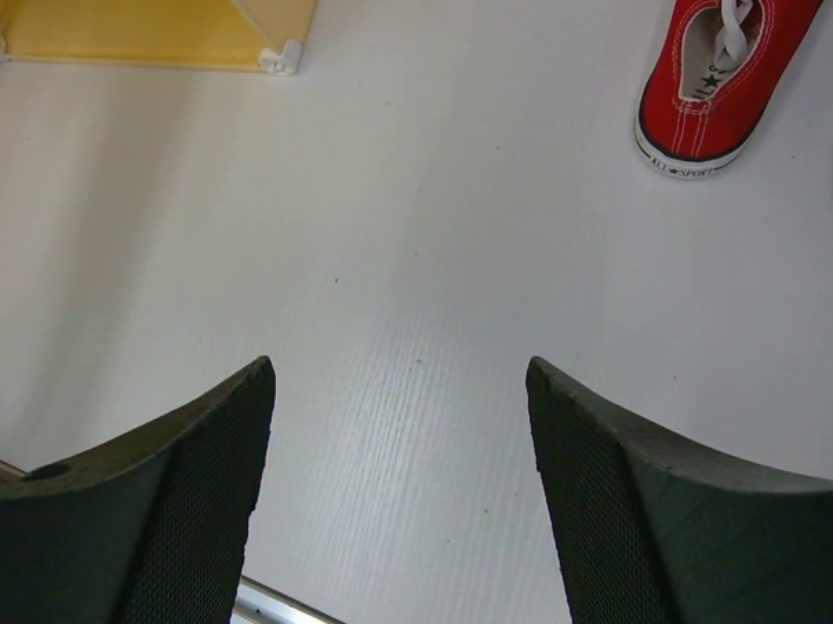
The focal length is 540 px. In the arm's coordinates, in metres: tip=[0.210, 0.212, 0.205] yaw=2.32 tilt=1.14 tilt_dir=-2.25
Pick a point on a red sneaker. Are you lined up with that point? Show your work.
Red sneaker: at (742, 18)
Where the gripper would land if it went straight down: (496, 402)
Gap right in the image: about 0.149 m
Gap up in the image: about 0.199 m
Image right, in the arm's axes = (cos(yaw), sin(yaw)) = (cos(2.32), sin(2.32)) = (-0.681, 0.732)
Image up, in the arm's axes = (-sin(yaw), cos(yaw)) = (-0.732, -0.681)
Move = gap right * image right + gap up * image up = 0.149 * (-0.681, 0.732) + 0.199 * (-0.732, -0.681) = (-0.247, -0.026) m
Goal = tip + move = (0.210, 0.212) + (-0.247, -0.026) = (-0.037, 0.186) m
Length of the move = sqrt((-0.247)^2 + (-0.026)^2) = 0.248 m
Lined up (within 0.02 m)? 0.248 >= 0.02, so no
